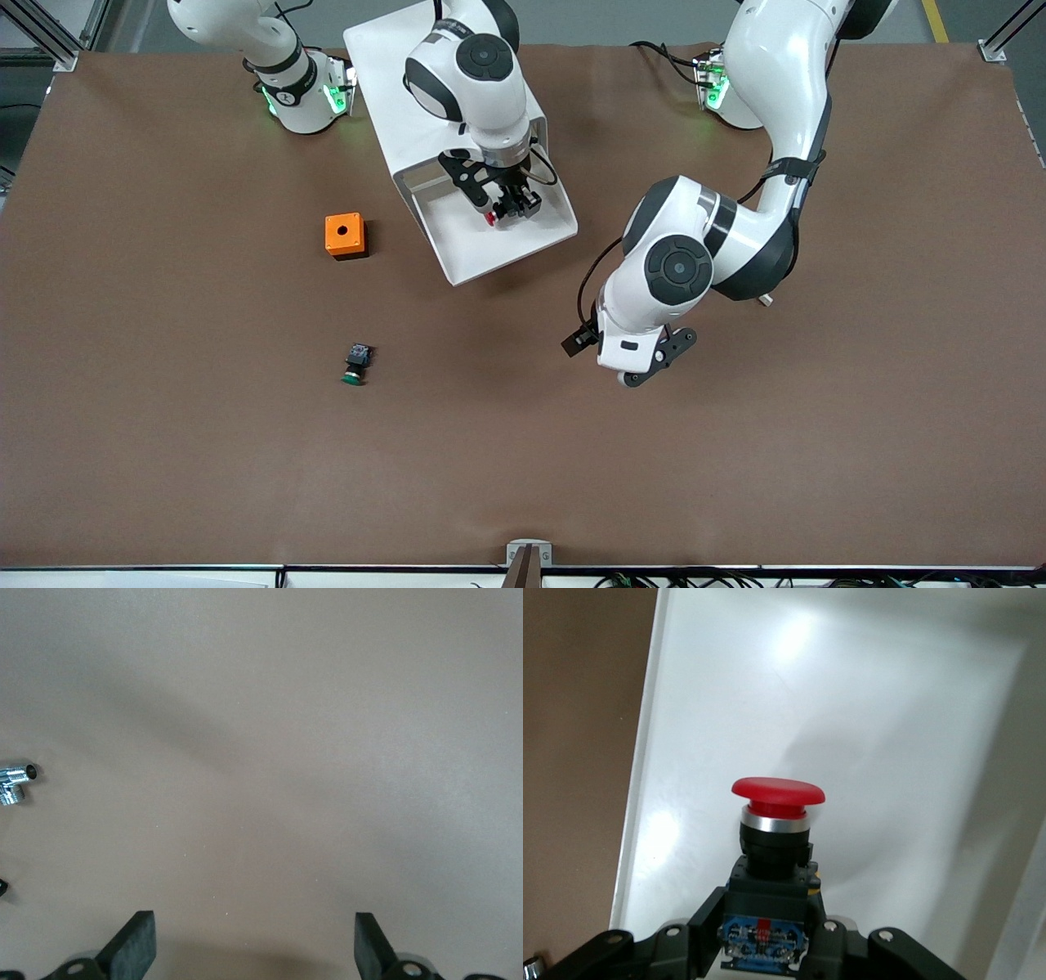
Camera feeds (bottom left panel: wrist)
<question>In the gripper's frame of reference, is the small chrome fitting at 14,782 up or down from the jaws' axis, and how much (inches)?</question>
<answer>2.6 inches up.</answer>
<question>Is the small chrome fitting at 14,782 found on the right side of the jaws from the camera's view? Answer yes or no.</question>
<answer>no</answer>
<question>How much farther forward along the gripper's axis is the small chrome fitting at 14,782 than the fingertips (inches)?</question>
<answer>6.4 inches from the fingertips.</answer>
